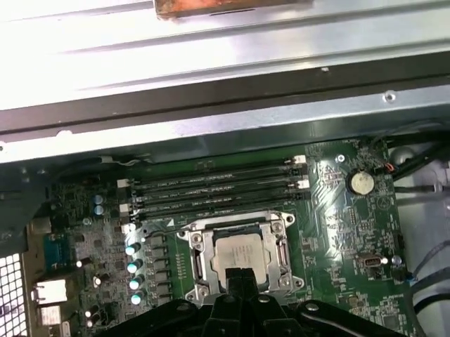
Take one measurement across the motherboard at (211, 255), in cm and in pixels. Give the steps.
Actual size ≈ 28.0 cm
Edge pixels: (74, 271), (401, 235)
Apparent size = √((401 − 74)² + (271 − 235)²) = 329 px
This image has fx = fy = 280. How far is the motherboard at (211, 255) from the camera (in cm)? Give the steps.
Distance = focal length × actual size ÷ apparent size = 280 × 28.0 ÷ 329 = 23.8 cm
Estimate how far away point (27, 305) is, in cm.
20.5
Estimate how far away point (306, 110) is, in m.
0.10
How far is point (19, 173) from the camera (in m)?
0.17
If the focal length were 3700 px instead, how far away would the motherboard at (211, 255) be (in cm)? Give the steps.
Distance = focal length × actual size ÷ apparent size = 3700 × 28.0 ÷ 329 = 314.9 cm
